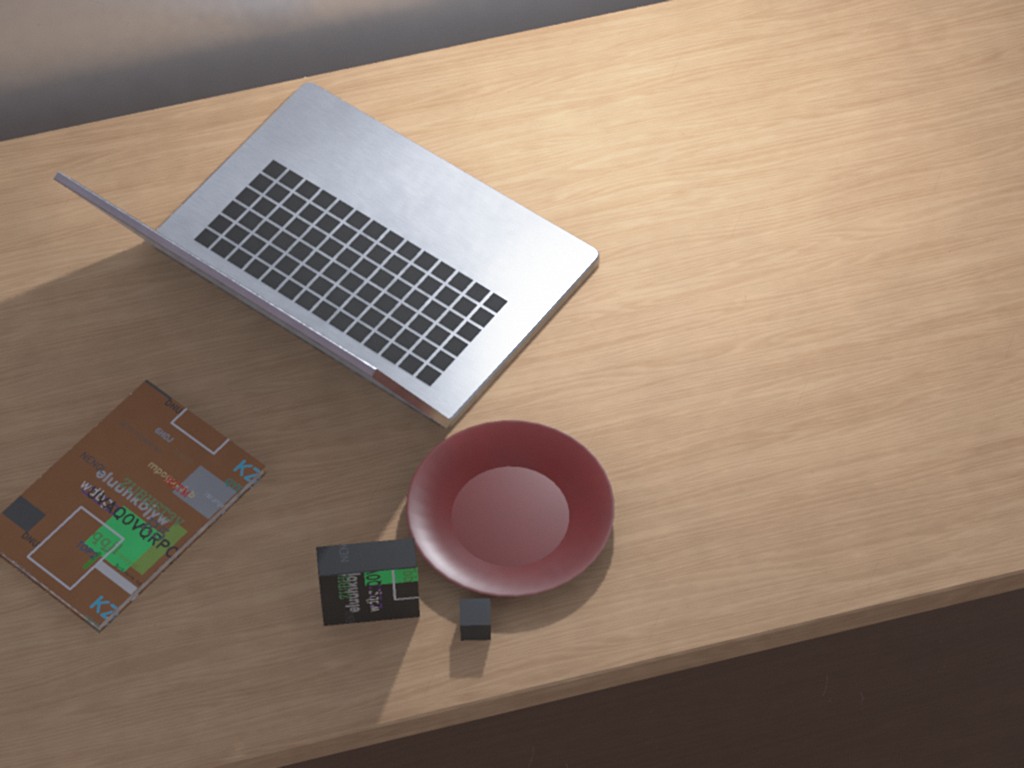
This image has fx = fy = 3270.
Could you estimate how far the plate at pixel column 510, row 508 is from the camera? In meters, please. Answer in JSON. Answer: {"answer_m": 2.74}
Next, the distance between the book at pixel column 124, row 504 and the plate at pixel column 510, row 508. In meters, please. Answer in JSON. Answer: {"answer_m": 0.32}
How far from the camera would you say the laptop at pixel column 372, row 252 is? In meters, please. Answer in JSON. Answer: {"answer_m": 2.88}
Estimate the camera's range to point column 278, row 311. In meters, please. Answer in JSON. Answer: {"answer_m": 2.62}
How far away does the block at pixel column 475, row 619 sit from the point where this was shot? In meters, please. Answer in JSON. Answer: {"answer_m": 2.65}
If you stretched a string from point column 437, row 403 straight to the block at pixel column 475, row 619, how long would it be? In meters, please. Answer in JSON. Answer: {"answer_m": 0.22}
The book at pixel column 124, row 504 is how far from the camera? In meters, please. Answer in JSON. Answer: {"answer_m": 2.73}
